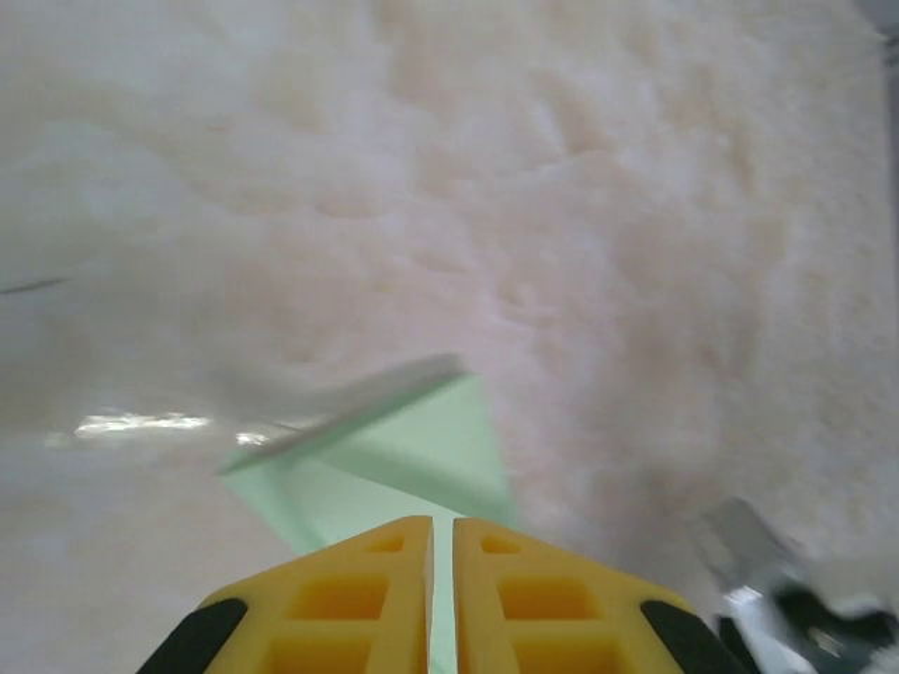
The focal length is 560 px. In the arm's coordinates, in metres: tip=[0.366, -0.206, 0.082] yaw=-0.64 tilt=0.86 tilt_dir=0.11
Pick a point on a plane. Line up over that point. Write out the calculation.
Plane: at (422, 450)
Where the gripper would land: (271, 486)
Gap right in the image ≈ 0.050 m
Gap up in the image ≈ 0.007 m
Image right, in the arm's axes = (cos(yaw), sin(yaw)) = (cos(-0.64), sin(-0.64)) = (0.802, -0.597)
Image up, in the arm's axes = (-sin(yaw), cos(yaw)) = (0.597, 0.802)
Move = gap right * image right + gap up * image up = 0.050 * (0.802, -0.597) + 0.007 * (0.597, 0.802) = (0.044, -0.024) m
Goal = tip + move = (0.366, -0.206) + (0.044, -0.024) = (0.410, -0.230) m
Distance to move = sqrt(0.044^2 + (-0.024)^2) = 0.050 m
Lined up before the move (within 0.02 m)? 0.050 >= 0.02, so no
